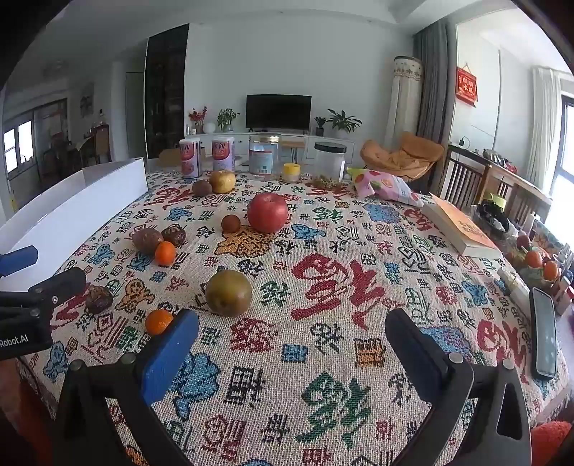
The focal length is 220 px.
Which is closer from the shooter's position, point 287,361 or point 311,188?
point 287,361

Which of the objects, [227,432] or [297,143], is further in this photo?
[297,143]

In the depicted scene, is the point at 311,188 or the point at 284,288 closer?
the point at 284,288

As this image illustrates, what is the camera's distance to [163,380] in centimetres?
6.4

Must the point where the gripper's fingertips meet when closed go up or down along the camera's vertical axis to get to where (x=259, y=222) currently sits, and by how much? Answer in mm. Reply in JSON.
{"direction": "up", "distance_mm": 74}

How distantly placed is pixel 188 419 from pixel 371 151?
2.211 metres

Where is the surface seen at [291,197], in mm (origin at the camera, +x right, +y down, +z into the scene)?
(4, -111, 487)

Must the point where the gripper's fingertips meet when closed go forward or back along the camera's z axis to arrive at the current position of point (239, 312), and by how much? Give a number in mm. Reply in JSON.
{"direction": "forward", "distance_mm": 72}

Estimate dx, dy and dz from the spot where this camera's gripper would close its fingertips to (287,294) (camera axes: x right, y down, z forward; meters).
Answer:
(-0.004, 0.018, 0.120)

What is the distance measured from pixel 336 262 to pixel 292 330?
12.7 centimetres

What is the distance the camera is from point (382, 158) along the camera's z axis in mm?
1876

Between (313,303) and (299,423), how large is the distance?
132 millimetres

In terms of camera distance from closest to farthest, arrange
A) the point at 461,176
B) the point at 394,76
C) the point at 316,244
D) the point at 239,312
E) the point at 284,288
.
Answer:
the point at 239,312
the point at 284,288
the point at 316,244
the point at 461,176
the point at 394,76

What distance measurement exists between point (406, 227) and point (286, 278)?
0.930 ft

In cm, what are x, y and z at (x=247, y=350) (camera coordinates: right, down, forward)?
(-3.9, 9.5, 18.5)

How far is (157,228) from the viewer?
35.0 cm

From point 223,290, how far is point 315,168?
17.62 inches

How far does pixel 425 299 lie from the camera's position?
0.245 meters

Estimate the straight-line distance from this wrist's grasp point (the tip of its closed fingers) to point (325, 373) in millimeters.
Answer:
90

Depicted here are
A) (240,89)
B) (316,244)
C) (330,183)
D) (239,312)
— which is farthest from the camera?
(240,89)

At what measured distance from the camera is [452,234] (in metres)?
0.368

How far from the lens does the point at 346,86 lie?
2219 millimetres

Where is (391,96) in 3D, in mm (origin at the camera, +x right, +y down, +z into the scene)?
(1263, -1865, 2065)

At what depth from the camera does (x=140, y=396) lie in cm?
4.4

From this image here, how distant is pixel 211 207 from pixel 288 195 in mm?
177

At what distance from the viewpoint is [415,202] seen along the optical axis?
50.2 cm

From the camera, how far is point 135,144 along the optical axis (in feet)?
10.675
